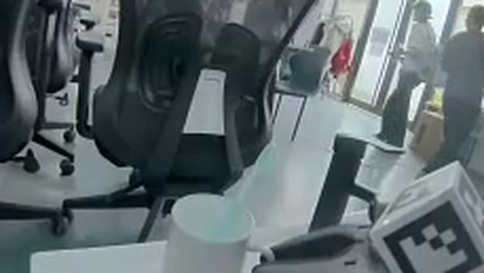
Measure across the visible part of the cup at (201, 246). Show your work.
Actual size ≈ 7.4 cm
Edges: (168, 242), (246, 253)
Size in the image = √((246 - 168)² + (253 - 242)²) = 79 px
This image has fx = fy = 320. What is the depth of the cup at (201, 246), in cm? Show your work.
Distance from the camera = focal length × actual size / size in the image = 320 × 7.4 / 79 = 30.0 cm
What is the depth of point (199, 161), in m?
0.778
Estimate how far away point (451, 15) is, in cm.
408.3
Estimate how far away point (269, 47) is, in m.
0.827
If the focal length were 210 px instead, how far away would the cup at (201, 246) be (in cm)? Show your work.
Distance from the camera = focal length × actual size / size in the image = 210 × 7.4 / 79 = 19.7 cm
